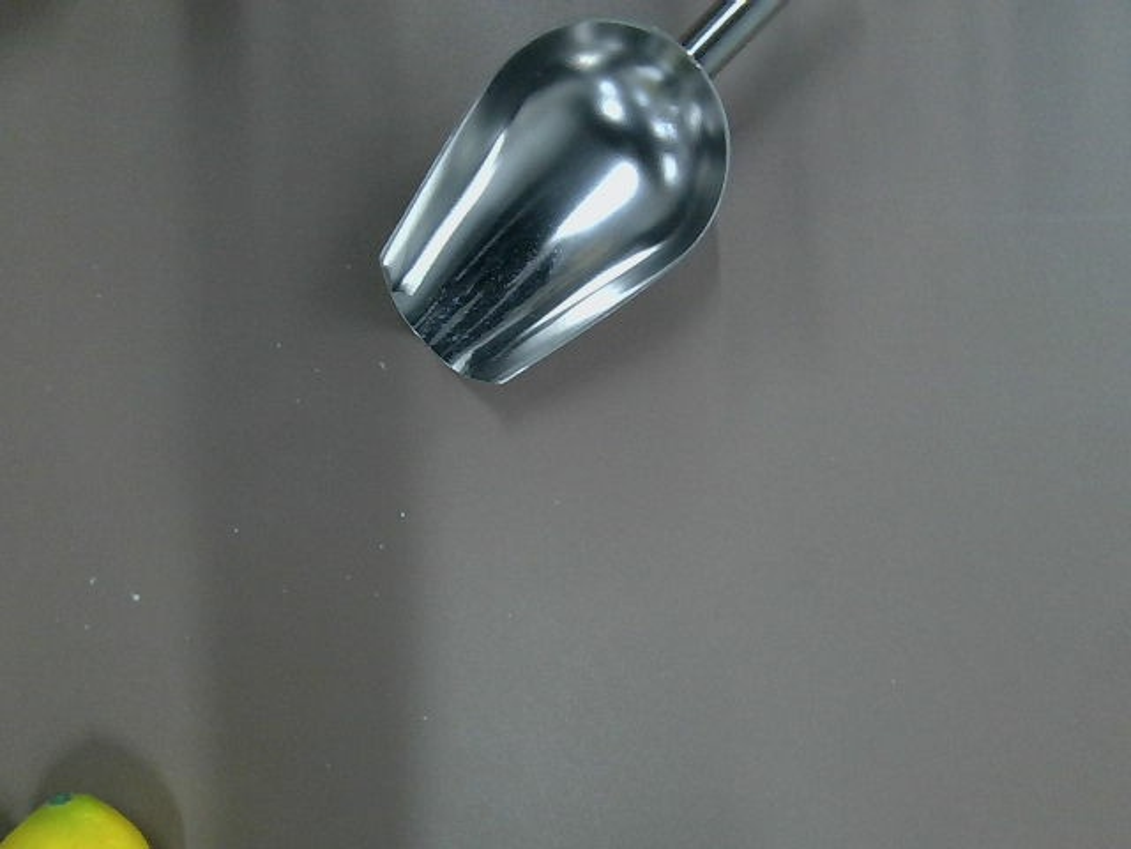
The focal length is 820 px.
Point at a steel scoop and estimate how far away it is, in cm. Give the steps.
Position in the image: (557, 197)
Endpoints: (487, 88), (695, 242)
Apparent size = sqrt((695 - 487)^2 + (242 - 88)^2) = 259 px
Real size: about 9.6 cm
Distance = focal length * real size / apparent size = 820 * 9.6 / 259 = 30.4 cm
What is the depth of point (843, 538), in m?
0.339
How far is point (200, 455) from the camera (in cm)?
34.0
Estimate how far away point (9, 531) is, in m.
0.342
